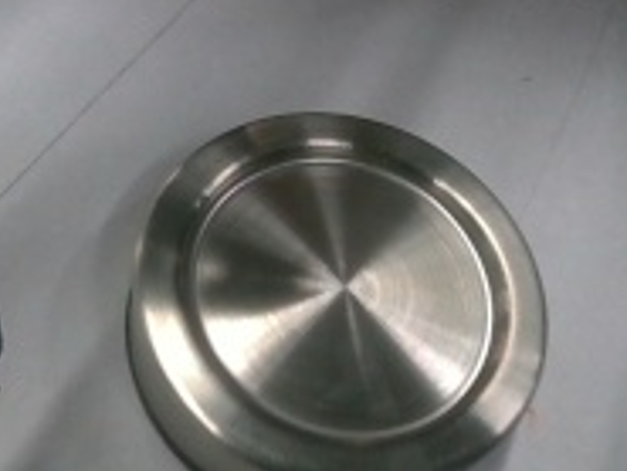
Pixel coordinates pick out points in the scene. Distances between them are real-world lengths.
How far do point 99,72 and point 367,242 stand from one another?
73 millimetres

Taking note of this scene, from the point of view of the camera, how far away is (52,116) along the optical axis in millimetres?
153

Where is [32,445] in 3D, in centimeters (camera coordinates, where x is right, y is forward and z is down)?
(-4.6, 11.7, 3.4)

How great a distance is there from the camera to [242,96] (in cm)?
16.6

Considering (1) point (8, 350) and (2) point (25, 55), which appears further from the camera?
(2) point (25, 55)

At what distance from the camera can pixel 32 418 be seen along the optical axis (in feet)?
0.393

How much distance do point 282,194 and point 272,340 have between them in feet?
0.092

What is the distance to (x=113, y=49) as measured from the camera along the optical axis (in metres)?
0.166

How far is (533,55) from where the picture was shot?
194mm

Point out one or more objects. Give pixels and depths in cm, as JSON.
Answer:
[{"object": "lid", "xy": [337, 313], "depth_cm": 12.2}]

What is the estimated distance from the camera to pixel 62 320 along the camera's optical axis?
0.130 meters

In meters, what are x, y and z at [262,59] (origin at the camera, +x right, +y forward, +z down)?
(-0.012, 0.173, -0.040)

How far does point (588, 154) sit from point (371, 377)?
9.4 centimetres

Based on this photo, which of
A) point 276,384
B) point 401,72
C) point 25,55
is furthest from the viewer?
point 401,72

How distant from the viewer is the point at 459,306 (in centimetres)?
12.7

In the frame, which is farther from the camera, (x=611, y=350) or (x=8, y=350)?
(x=611, y=350)

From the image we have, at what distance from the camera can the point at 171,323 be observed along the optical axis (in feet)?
0.372

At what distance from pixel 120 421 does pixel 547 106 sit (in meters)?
0.127
